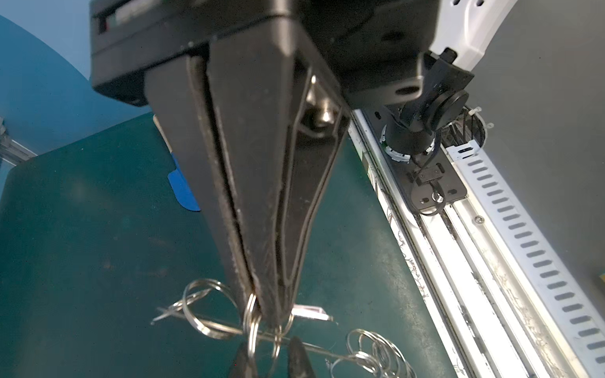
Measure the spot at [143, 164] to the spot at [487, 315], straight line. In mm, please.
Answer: 547 mm
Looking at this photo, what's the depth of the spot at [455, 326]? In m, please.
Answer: 0.311 m
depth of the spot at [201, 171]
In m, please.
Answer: 0.080 m
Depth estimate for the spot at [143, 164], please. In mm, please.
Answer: 463 mm
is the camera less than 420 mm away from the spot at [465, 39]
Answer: yes
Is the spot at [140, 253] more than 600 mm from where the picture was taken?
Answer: no
